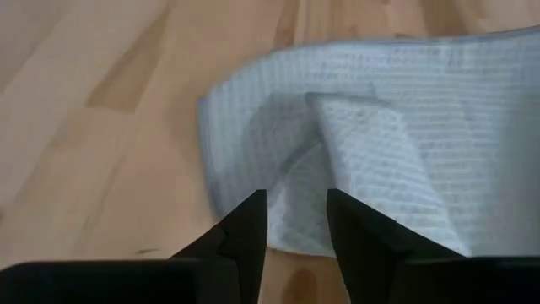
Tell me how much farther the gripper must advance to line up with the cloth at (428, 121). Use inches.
3.3in.
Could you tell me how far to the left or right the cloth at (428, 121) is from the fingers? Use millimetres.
Just about 92mm to the right.
